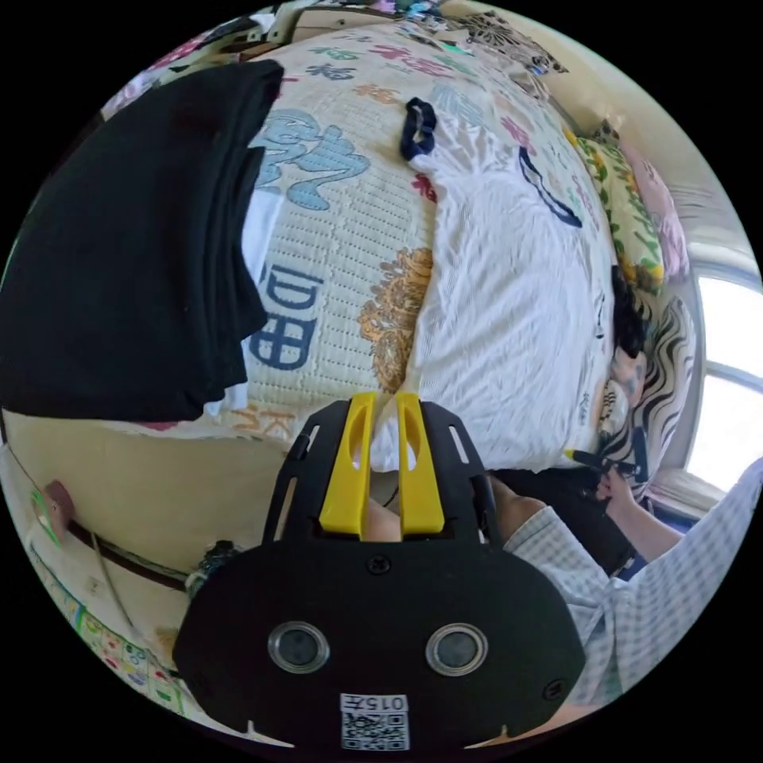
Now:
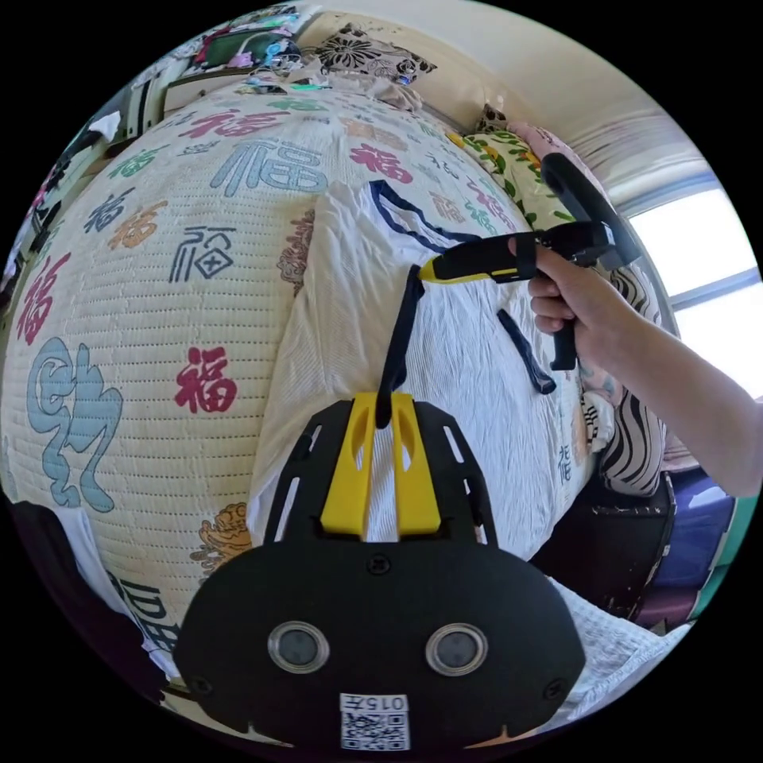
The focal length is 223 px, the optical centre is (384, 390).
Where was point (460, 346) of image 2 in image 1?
[548, 258]
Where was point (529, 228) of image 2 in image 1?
[610, 234]
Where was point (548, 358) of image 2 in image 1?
[594, 319]
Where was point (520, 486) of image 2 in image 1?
[558, 380]
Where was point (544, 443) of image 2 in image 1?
[578, 369]
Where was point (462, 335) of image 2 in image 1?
[550, 254]
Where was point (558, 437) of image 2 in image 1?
[586, 379]
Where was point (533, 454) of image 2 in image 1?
[570, 368]
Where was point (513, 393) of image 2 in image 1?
[569, 312]
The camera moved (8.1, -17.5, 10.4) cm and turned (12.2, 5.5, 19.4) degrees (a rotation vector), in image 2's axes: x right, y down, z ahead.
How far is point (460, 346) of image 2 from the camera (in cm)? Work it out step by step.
Same point in image 1: (548, 258)
Lens distortion: too large to triangulate
Depth ≈ 23.1 cm
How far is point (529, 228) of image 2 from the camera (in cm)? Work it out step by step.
Same point in image 1: (610, 234)
Lens distortion: too large to triangulate
Depth ≈ 64.4 cm
